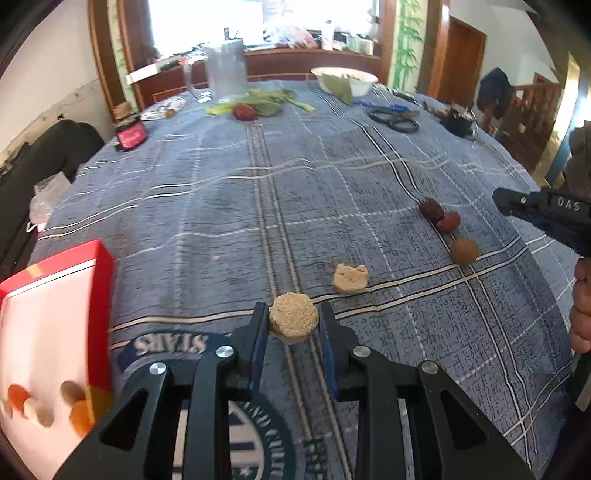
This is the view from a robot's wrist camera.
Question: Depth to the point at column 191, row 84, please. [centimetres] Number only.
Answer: 31.3

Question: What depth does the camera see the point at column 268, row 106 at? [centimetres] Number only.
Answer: 32.7

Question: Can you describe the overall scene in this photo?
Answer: A black two-fingered gripper reaches over a table draped in blue cloth, with a round tan piece at its tips. Small round brown and reddish items, a crumbly tan chunk and some green leaves are spread across the table. A red-edged tray sits on the left, and a window and a staircase can be seen in the background.

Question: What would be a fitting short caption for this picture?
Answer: Robot gripper at a denim-look table

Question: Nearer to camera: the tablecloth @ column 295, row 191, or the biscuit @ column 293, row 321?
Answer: biscuit

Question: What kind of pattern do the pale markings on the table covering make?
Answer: Crossing stitch-like lines

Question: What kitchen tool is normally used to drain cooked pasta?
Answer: A colander

